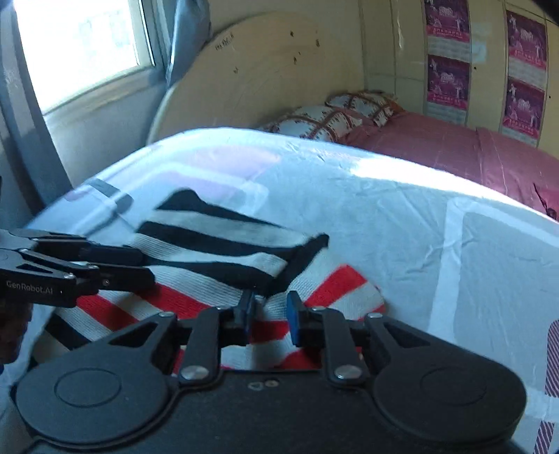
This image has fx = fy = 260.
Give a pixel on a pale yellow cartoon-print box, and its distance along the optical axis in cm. not in the image
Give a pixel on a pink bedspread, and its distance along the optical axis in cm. (454,150), 101.7 cm
